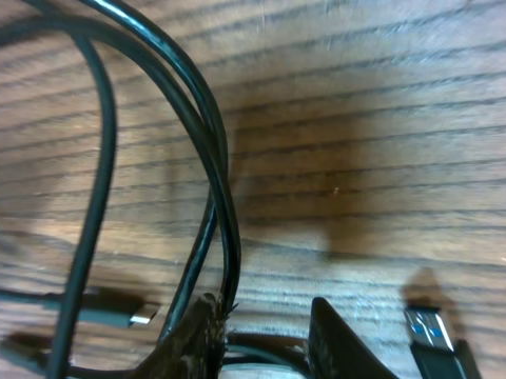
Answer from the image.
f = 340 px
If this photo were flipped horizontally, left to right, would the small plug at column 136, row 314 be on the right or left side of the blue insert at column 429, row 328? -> right
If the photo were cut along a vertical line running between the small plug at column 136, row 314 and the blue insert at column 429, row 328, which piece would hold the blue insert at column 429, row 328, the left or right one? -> right
